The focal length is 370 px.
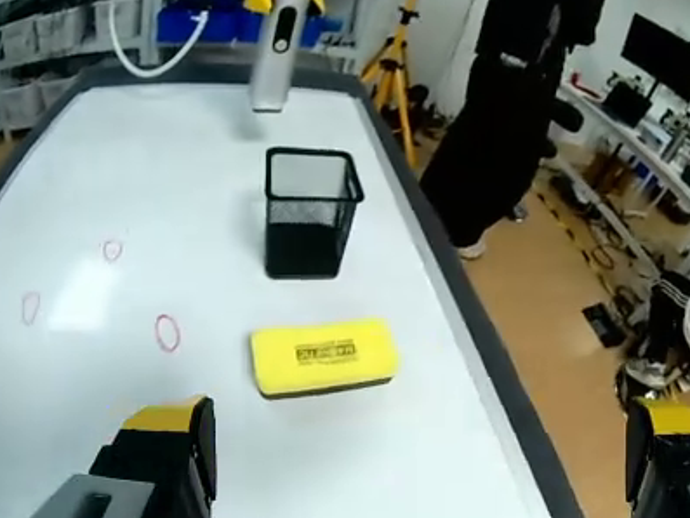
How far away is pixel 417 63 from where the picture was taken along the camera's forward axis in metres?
2.41

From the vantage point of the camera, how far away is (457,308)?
14.21 inches

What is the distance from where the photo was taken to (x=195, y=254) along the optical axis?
344 mm

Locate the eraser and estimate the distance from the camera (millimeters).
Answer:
(322, 353), 272 millimeters

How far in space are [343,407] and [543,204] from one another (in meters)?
2.32

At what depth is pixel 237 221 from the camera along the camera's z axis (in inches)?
15.23

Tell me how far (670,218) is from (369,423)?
13.879 ft

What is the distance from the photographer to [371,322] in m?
0.30

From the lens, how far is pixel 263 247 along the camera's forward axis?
0.37 metres

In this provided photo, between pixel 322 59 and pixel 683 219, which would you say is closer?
pixel 322 59

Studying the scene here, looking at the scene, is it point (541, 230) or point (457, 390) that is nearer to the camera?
point (457, 390)

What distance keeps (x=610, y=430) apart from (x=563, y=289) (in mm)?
774

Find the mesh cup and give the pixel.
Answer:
[311, 214]

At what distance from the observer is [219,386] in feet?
0.86

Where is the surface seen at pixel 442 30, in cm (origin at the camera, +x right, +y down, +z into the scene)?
(63.1, -166.2, 222.0)

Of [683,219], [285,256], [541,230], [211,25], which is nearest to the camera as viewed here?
[285,256]

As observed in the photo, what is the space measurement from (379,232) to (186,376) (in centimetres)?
25.8

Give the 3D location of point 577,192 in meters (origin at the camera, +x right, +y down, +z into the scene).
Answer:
(1.675, -0.490, 2.247)

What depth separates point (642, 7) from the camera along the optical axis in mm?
1977
